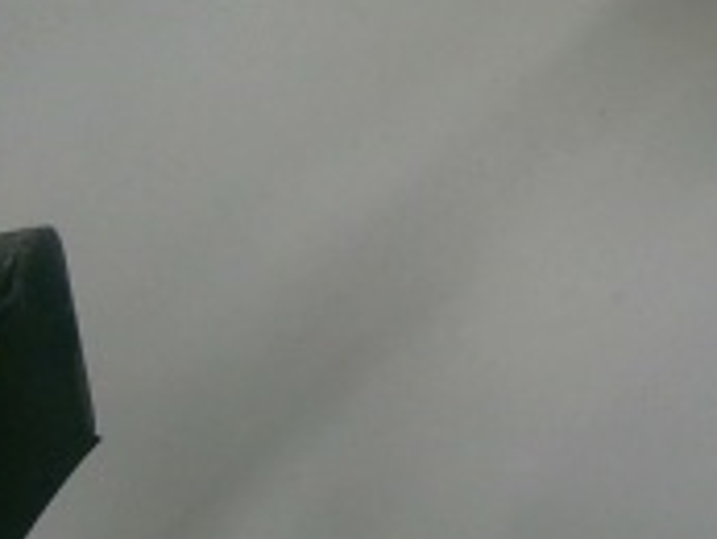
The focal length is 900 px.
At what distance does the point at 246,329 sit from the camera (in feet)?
0.580

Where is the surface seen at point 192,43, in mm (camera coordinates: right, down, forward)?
(-30, -41, 175)

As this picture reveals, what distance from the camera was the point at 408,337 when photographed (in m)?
0.181

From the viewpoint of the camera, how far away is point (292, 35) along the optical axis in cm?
17.7

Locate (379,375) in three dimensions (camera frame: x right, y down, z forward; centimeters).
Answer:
(0.5, 2.1, 18.1)

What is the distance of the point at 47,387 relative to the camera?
0.083 metres

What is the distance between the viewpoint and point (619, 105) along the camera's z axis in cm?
18.6

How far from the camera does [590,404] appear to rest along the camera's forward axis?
187 mm

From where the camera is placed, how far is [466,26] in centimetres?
18.1

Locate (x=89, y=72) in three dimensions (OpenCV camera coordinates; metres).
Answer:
(-0.047, -0.035, 0.172)

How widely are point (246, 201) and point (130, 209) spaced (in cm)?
2.1

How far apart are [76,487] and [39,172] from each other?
0.058m

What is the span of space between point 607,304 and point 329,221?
6.1 cm

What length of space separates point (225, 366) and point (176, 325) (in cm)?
1.2

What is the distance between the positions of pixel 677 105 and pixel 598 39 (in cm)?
2.2

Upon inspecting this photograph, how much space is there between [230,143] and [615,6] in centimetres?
8.4

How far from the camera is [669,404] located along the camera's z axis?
189 millimetres

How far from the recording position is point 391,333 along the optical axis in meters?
0.181
